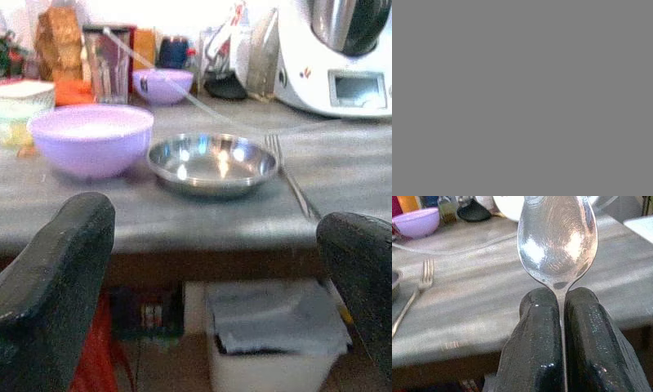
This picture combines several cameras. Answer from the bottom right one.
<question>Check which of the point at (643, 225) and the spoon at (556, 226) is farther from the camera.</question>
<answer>point at (643, 225)</answer>
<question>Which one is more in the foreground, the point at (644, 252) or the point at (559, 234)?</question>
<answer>point at (559, 234)</answer>
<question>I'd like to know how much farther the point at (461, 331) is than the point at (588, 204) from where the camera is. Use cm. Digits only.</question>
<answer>14.5</answer>
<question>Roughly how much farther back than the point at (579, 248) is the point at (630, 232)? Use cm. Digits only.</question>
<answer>30.8</answer>
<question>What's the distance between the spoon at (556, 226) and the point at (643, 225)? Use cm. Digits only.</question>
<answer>42.7</answer>
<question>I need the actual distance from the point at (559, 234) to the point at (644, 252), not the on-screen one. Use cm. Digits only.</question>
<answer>28.0</answer>
